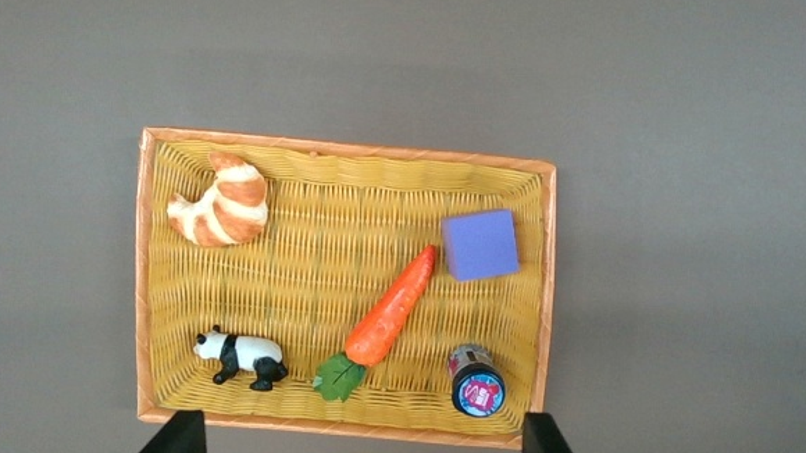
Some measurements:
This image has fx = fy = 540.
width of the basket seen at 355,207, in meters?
0.280 meters
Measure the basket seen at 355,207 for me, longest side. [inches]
15.7 inches
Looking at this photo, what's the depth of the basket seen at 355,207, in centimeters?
56.9 centimeters
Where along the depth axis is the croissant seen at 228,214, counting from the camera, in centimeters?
51.8 centimeters
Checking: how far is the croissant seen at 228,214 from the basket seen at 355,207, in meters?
0.129 meters
